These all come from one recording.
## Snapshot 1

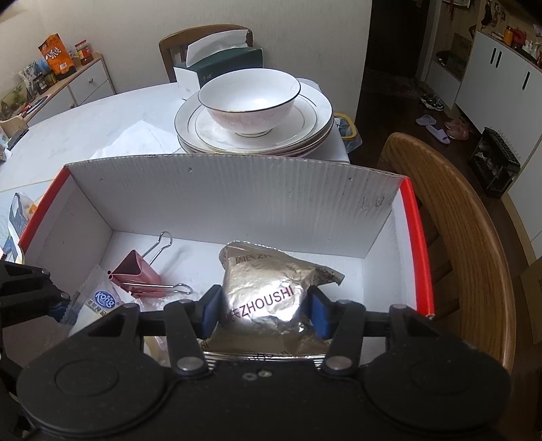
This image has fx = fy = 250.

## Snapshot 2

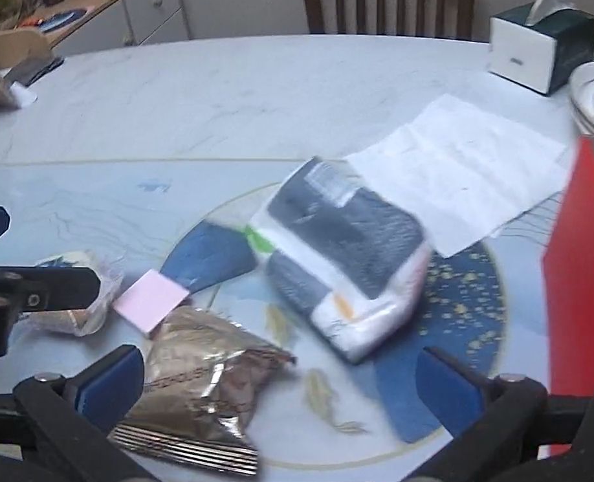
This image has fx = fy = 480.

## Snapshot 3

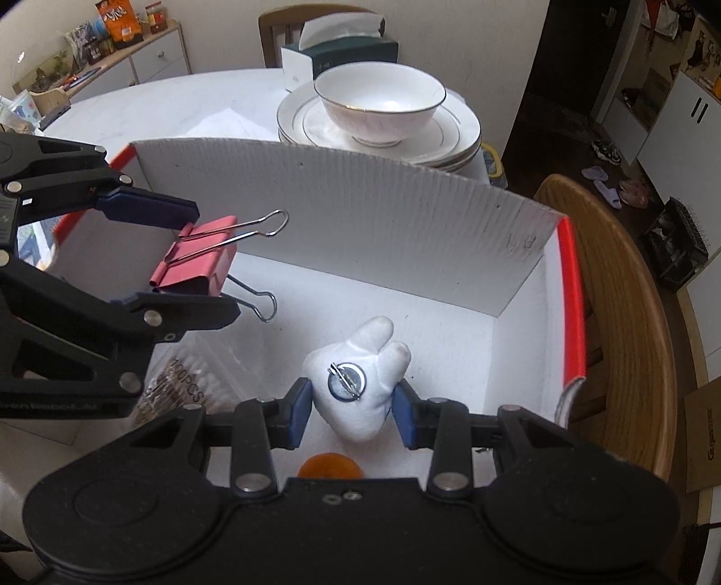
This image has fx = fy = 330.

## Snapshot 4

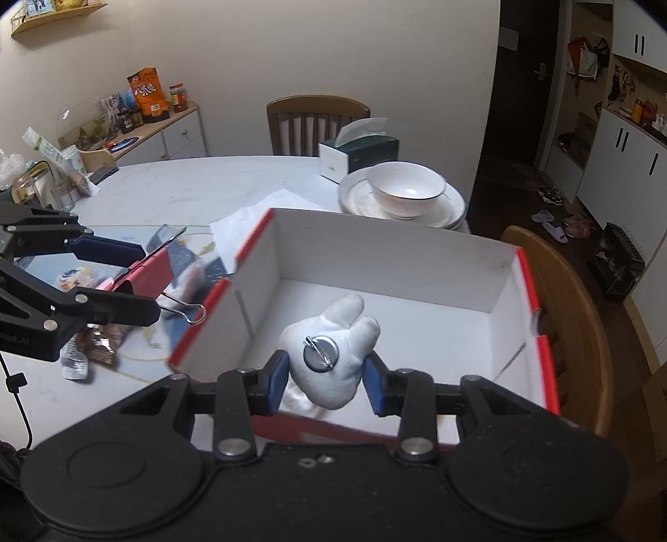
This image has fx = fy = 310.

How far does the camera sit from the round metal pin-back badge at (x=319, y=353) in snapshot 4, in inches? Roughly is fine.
5
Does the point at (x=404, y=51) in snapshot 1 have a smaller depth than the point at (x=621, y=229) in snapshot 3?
no
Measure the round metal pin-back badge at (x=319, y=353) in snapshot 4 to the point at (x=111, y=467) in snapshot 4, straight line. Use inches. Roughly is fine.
4
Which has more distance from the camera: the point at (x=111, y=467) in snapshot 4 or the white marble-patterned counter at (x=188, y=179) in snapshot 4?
white marble-patterned counter at (x=188, y=179) in snapshot 4
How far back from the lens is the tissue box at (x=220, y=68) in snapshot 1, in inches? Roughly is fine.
14
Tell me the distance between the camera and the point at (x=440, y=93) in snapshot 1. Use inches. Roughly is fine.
70
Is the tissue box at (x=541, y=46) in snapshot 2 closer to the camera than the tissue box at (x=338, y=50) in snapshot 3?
no
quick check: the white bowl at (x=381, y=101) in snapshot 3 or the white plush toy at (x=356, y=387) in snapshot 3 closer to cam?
white plush toy
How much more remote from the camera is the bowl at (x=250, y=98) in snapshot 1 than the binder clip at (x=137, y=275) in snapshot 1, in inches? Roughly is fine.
4
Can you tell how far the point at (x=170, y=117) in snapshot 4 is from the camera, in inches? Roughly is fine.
42
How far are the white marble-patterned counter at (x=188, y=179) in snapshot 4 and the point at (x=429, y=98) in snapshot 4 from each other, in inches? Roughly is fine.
39
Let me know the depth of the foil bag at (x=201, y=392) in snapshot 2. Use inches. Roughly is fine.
9
